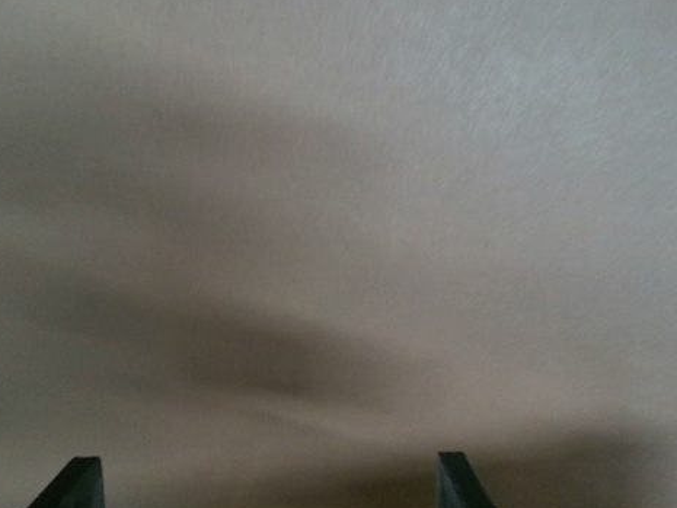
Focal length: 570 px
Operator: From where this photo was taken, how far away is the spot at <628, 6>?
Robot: approximately 178 millimeters
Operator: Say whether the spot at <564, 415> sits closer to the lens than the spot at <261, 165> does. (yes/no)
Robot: no
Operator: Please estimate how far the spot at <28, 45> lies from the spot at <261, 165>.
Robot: approximately 80 millimeters
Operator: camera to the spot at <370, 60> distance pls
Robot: approximately 177 millimeters
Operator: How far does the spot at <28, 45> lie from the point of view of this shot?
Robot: approximately 167 millimeters
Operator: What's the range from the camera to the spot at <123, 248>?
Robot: approximately 188 millimeters
